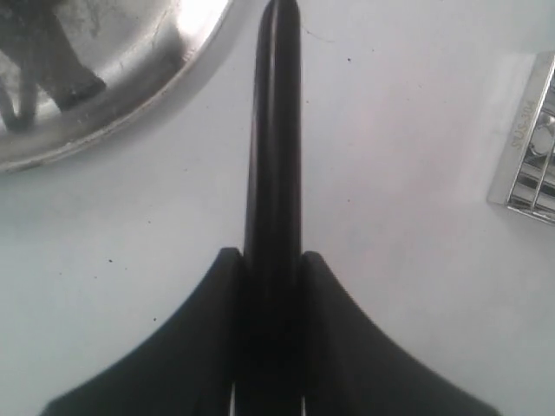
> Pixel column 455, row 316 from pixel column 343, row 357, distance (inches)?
~9.4 in
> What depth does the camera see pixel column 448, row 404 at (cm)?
It's 5.8 cm away.
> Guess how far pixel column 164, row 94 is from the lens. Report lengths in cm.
About 21.5 cm from the camera.
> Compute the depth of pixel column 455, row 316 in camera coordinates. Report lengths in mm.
Close to 279 mm.
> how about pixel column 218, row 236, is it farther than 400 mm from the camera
No.
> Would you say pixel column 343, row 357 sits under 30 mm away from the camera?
No.
